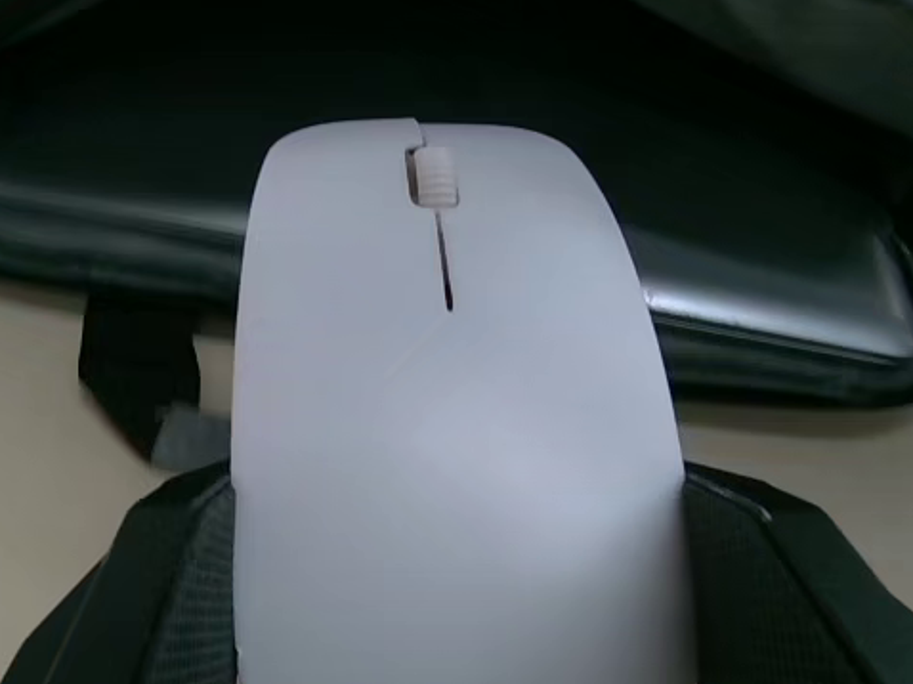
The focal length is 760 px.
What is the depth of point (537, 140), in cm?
11.9
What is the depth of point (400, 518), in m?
0.085
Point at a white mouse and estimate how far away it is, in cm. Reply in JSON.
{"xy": [467, 616], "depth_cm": 8.3}
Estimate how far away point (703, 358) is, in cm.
20.9
